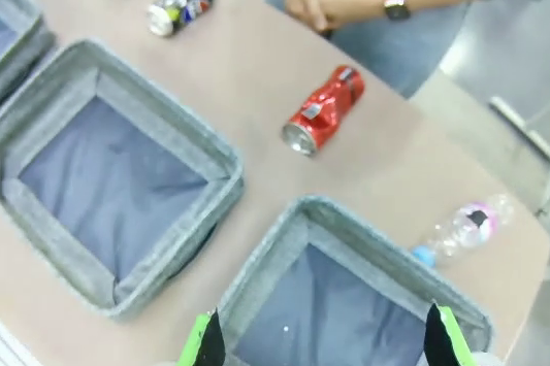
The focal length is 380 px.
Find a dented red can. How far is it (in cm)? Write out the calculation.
Pixel: (323, 110)
Edges: (308, 96), (341, 123)
Size in the image = √((341 - 308)² + (123 - 96)²) = 43 px
True size ≈ 5.5 cm
Depth = focal length × true size / size in the image = 380 × 5.5 / 43 = 48.6 cm
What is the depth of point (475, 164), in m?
0.53
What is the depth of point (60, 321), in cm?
38.0
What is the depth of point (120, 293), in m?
0.39
